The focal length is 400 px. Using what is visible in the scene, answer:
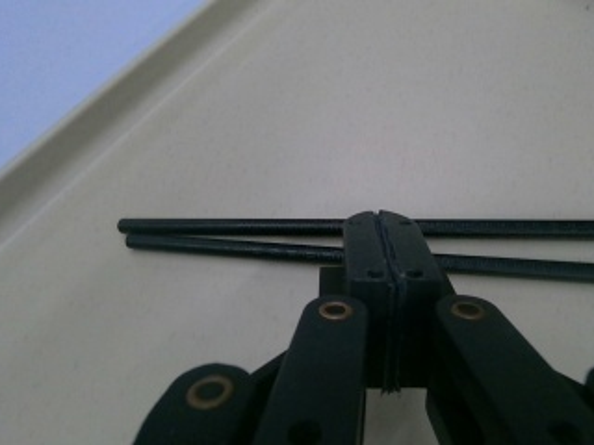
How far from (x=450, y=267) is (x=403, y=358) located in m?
0.034

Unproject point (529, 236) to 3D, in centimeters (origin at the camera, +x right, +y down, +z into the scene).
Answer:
(6.7, 0.4, 11.0)

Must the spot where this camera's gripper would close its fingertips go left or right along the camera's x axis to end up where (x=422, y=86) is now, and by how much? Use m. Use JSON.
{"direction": "right", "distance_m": 0.022}

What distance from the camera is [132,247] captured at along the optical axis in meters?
0.122

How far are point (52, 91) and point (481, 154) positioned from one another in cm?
14.9

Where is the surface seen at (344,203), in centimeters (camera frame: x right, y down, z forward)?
(1.5, -0.6, 12.1)

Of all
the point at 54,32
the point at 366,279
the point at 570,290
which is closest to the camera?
the point at 366,279

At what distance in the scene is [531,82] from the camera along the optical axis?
0.130 m

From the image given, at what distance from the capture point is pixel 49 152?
0.419ft

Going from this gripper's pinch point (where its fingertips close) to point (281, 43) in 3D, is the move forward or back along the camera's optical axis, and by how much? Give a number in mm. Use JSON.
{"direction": "forward", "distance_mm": 36}

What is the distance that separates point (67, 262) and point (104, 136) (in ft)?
0.136

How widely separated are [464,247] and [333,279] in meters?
0.050

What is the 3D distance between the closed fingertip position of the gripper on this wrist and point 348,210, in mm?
14

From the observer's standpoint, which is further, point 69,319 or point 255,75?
point 255,75

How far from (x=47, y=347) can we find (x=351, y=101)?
0.379 feet

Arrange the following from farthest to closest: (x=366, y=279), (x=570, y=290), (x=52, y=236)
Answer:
1. (x=52, y=236)
2. (x=570, y=290)
3. (x=366, y=279)

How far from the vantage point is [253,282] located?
0.114 meters

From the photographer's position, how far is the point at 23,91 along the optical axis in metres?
0.151

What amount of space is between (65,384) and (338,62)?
0.128m

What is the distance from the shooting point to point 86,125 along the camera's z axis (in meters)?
0.131

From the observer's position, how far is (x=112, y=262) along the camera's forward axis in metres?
0.121

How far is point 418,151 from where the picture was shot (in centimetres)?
12.5

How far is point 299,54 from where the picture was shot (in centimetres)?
14.4

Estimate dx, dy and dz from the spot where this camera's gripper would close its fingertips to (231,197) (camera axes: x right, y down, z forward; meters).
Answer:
(-0.041, -0.014, 0.014)

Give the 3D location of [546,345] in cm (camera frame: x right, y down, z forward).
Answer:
(6.6, 3.3, 10.0)

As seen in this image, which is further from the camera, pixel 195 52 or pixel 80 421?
pixel 195 52

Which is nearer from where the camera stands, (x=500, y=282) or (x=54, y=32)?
(x=500, y=282)
